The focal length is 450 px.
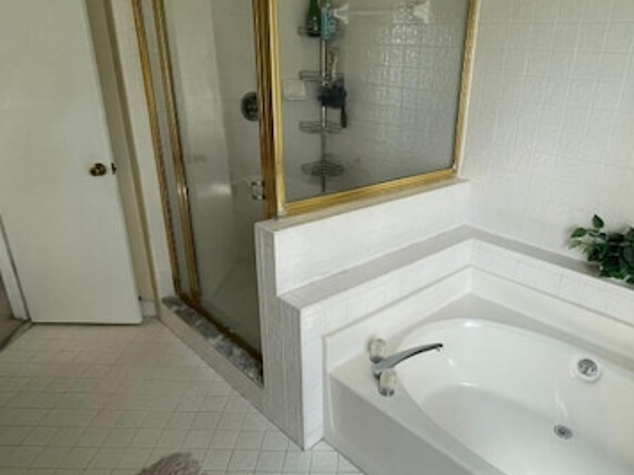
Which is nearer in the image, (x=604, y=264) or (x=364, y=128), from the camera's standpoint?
(x=604, y=264)

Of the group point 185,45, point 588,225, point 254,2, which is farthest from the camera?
point 185,45

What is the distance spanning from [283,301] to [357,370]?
1.22 feet

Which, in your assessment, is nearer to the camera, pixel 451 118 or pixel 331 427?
pixel 331 427

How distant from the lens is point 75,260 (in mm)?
2517

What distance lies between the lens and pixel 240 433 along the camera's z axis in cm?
184

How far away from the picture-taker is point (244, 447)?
1.77 m

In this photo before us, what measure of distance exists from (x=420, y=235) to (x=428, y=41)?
88 centimetres

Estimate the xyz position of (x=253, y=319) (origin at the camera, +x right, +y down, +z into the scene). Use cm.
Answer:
(-26, 37, 205)

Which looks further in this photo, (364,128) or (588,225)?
(364,128)

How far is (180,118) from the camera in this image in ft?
7.41

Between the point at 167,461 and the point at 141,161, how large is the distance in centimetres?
141

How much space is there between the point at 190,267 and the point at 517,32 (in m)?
1.93

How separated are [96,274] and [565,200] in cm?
234

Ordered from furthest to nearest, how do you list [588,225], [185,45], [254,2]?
[185,45]
[588,225]
[254,2]

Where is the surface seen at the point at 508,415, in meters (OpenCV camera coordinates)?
(0.81, 0.75, 1.76)

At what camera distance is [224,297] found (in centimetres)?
233

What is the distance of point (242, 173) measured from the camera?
79.0 inches

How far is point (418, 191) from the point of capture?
6.66ft

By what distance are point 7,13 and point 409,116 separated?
1.73 metres

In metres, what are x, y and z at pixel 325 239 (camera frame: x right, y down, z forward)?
(0.05, 0.01, 1.70)

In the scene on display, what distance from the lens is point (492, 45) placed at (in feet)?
6.39

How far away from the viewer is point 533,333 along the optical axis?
177 centimetres
